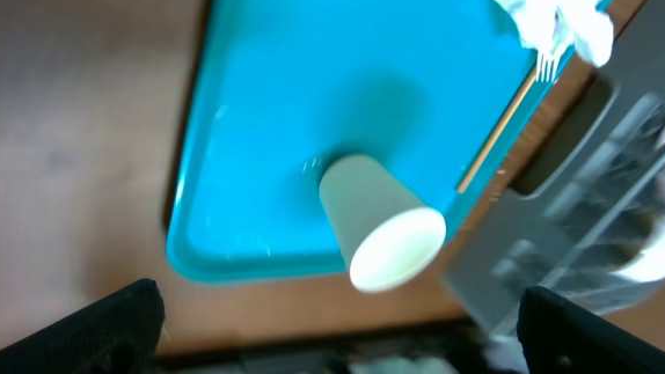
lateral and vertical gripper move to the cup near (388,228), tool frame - 30 millimetres to the right, then 69 millimetres down
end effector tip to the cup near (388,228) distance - 148 millimetres
